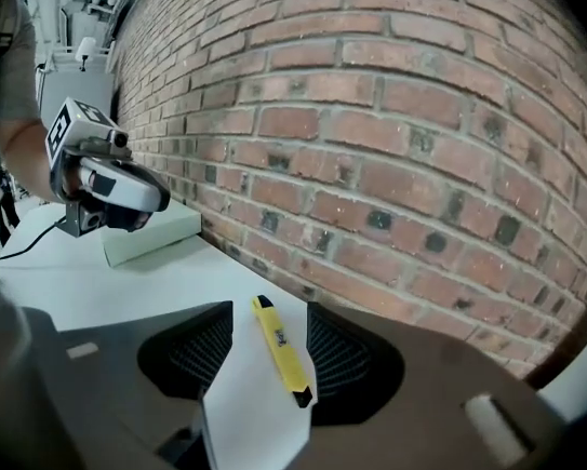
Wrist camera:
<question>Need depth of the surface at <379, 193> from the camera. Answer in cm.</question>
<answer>20.5 centimetres</answer>
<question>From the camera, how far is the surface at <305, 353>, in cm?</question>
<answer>20.5 centimetres</answer>
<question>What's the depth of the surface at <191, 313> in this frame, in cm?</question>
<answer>6.3 centimetres</answer>
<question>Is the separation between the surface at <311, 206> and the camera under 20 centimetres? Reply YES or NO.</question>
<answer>NO</answer>
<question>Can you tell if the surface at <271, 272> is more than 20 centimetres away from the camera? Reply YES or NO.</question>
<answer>YES</answer>
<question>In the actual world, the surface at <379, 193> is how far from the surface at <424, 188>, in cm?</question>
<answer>5.8 centimetres</answer>
